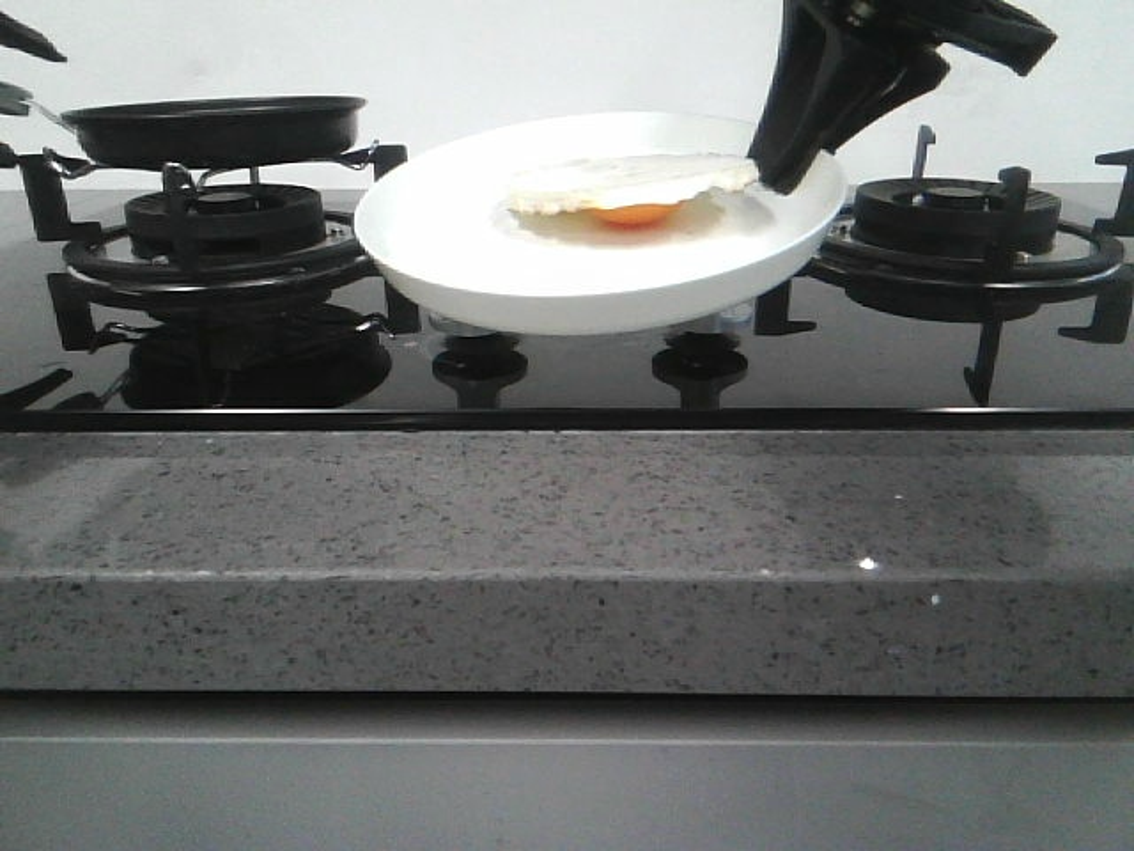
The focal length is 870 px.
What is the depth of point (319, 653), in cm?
24.2
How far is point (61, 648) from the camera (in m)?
0.242
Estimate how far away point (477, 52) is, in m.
0.746
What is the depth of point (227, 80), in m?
0.761
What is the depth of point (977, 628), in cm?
23.4
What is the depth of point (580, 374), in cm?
85.5
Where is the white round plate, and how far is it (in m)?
(434, 210), 0.378 m
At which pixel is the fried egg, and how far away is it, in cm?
(624, 190), 30.3 cm
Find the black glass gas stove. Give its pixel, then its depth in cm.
(201, 300), 44.9 cm
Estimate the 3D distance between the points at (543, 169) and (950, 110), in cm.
51.1
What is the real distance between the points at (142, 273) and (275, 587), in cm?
29.0
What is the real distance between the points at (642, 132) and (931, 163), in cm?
47.1
